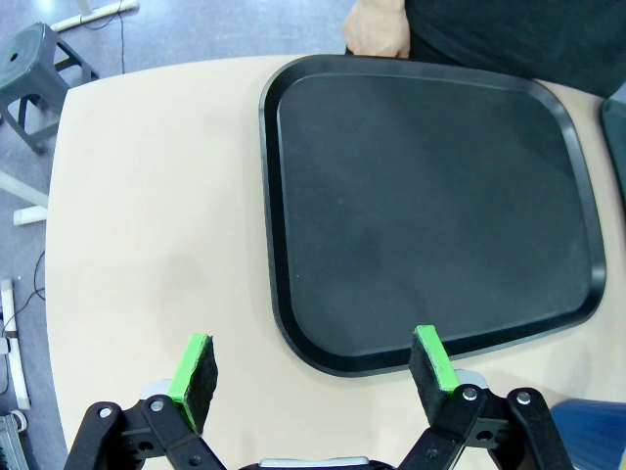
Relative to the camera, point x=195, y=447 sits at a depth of 7.0 centimeters.
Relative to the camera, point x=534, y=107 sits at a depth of 32.0 centimeters.
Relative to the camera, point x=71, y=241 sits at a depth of 24.4 centimeters.
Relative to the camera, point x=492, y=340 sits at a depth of 26.2 centimeters.
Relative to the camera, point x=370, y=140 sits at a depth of 28.5 centimeters.
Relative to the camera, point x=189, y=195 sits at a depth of 26.3 centimeters.
